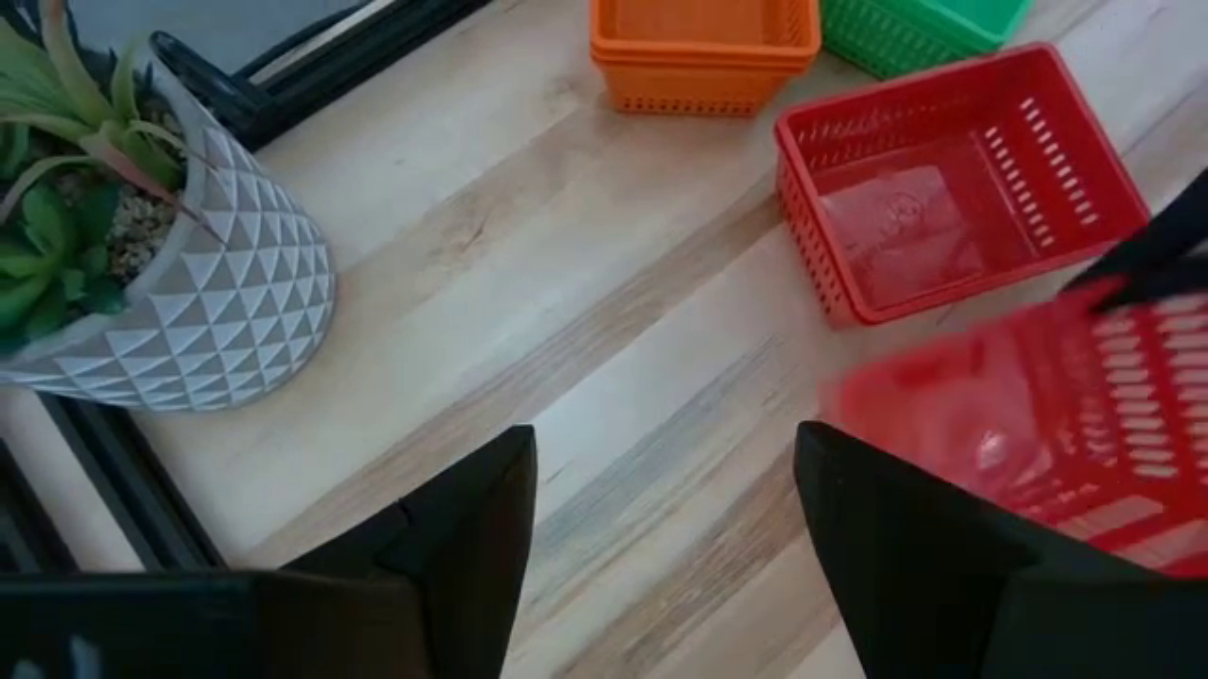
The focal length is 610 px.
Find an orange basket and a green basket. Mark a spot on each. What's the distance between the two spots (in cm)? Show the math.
Orange basket: at (699, 57), depth ≈ 29.9 cm
Green basket: at (903, 36), depth ≈ 33.1 cm
Gap in the image plane ≈ 11.9 cm
Depth gap = 33.1 − 29.9 = 3.2 cm
Distance = √(gap in the image plane² + depth gap²) = √(11.9² + 3.2²) = 12.3 cm
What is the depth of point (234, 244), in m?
0.238
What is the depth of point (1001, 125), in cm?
34.2
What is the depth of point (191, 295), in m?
0.226
